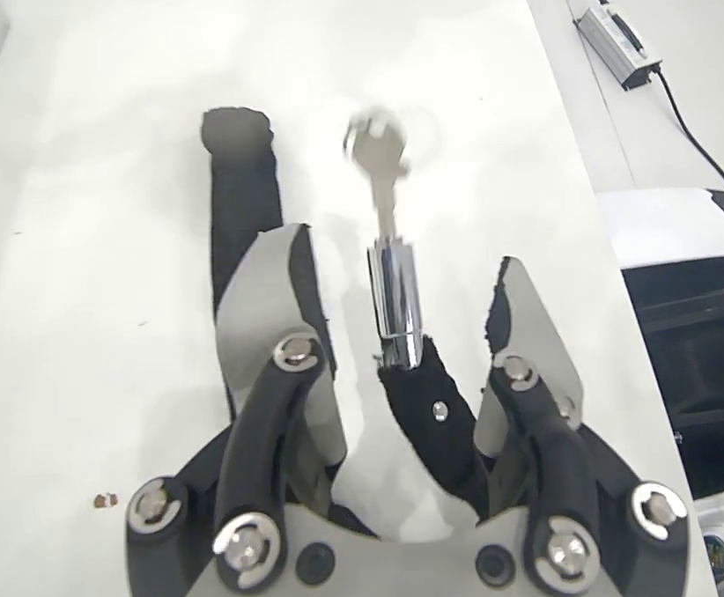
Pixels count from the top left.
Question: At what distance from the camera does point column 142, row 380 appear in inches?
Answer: 8.1 inches

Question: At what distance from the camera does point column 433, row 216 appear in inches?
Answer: 9.9 inches

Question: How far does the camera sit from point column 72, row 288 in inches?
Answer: 8.4 inches

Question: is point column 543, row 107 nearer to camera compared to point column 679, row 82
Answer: Yes

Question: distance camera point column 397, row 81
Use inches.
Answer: 10.9 inches

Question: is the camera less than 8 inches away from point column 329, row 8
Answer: No

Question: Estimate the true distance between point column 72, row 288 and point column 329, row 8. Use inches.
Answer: 9.6 inches

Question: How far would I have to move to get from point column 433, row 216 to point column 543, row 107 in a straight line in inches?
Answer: 5.3 inches

